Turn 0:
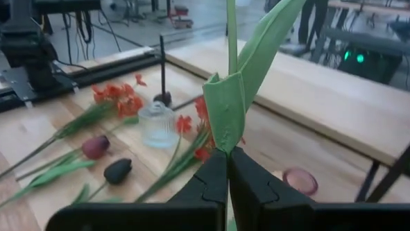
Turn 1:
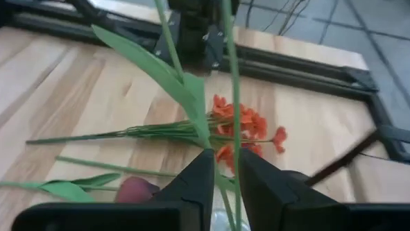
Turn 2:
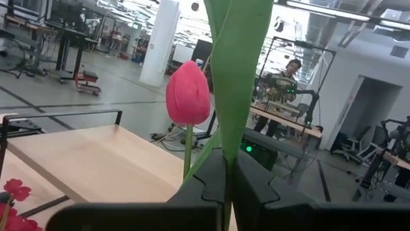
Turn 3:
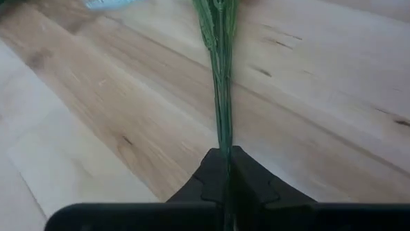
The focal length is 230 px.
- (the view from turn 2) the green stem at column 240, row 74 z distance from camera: 0.092 m.
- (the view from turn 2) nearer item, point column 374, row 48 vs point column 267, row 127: Point column 267, row 127.
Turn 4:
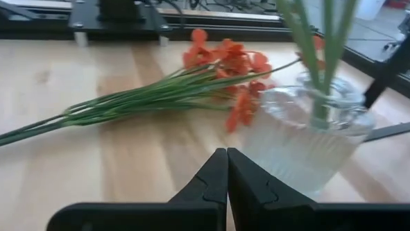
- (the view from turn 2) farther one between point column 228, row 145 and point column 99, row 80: Point column 99, row 80.
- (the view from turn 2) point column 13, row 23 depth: 3.677 m.
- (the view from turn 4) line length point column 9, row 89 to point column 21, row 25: 0.118 m.
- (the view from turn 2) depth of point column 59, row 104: 3.075 m.
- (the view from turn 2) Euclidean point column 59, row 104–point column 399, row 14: 5.254 m.
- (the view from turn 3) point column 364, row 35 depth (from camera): 0.128 m.
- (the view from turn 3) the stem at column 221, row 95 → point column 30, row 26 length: 0.176 m.
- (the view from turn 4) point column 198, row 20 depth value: 0.394 m.
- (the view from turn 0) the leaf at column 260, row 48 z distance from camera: 0.111 m.
